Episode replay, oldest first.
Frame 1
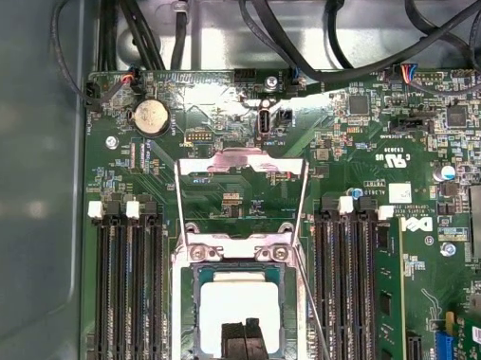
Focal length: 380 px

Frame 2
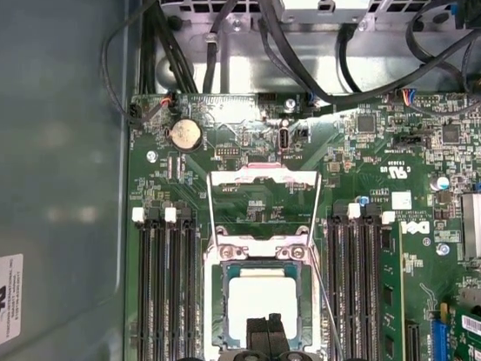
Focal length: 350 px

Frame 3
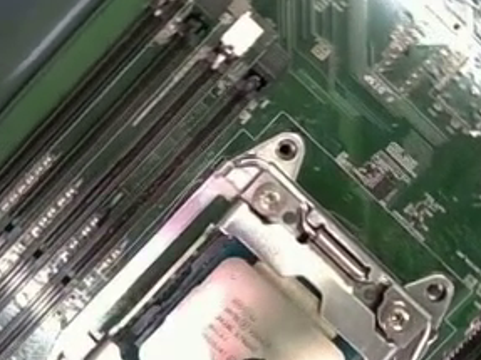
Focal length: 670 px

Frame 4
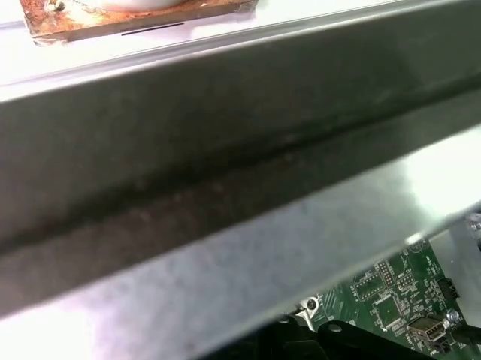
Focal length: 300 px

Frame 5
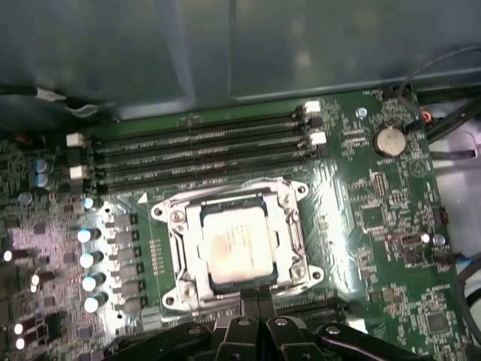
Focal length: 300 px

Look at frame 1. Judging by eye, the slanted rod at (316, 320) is 21.2 centimeters from the camera.
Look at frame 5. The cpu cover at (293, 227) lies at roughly 19.0 centimeters from the camera.
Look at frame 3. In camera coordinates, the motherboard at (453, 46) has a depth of 17.9 centimeters.
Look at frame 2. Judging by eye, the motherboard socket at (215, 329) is 22.0 centimeters from the camera.
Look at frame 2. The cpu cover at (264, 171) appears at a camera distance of 23.3 centimeters.
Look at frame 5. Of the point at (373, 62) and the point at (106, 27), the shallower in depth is the point at (106, 27).
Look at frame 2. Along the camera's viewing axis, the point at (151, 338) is 22.1 centimeters out.
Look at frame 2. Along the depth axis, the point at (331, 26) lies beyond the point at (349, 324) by 4.1 centimeters.
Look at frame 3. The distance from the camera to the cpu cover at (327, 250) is 17.7 centimeters.
